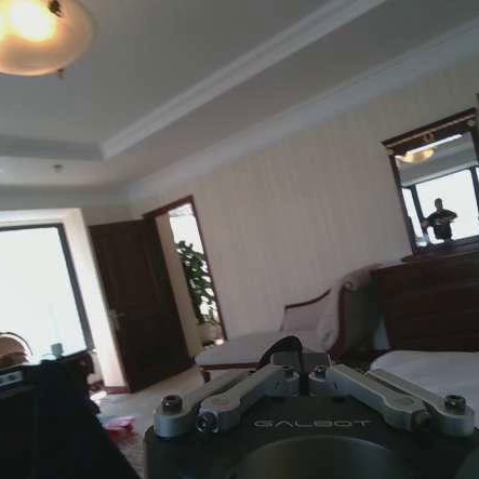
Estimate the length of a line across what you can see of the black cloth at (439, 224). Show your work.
Actual size ≈ 23.7 cm
Edge pixels: (437, 238), (443, 209)
Apparent size = sqrt((443 - 437)^2 + (238 - 209)^2) = 30 px
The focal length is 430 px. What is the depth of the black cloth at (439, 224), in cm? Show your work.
Depth = focal length * actual size / apparent size = 430 * 23.7 / 30 = 339.7 cm
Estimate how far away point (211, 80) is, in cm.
328.6
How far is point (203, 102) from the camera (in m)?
3.394
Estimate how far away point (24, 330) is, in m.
4.677
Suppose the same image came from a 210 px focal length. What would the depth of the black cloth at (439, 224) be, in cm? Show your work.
Depth = focal length * actual size / apparent size = 210 * 23.7 / 30 = 165.9 cm
